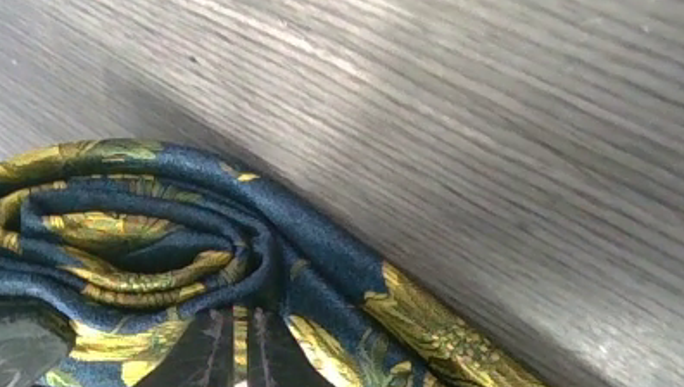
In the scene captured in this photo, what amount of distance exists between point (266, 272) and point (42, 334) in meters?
0.044

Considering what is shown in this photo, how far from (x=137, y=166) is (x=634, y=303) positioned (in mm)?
88

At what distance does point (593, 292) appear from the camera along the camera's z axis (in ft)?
0.364

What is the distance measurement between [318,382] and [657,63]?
55 mm

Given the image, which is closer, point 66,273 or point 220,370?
point 220,370

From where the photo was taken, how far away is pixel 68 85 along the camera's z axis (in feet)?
0.555

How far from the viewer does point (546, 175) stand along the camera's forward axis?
0.343 ft

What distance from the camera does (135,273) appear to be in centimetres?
13.8

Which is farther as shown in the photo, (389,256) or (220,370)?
(389,256)

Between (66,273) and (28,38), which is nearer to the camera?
(66,273)

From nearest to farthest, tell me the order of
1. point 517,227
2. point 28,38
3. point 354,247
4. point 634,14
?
1. point 634,14
2. point 517,227
3. point 354,247
4. point 28,38

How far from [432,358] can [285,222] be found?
1.39 inches

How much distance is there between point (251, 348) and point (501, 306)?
0.135 ft

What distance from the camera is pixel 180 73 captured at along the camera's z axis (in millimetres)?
141

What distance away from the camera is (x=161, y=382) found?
3.76 inches

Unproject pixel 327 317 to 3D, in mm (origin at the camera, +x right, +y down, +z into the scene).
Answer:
(-3, 22, 135)

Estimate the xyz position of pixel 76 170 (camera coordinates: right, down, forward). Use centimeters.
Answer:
(-5.1, -0.5, 13.9)

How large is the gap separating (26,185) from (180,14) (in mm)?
45

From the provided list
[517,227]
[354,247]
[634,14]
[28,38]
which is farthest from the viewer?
[28,38]

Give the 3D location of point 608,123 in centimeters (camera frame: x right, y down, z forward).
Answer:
(3.2, -0.8, 9.5)

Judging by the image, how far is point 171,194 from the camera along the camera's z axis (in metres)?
0.139

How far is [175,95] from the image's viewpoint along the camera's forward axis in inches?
5.75

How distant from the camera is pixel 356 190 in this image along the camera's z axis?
129mm
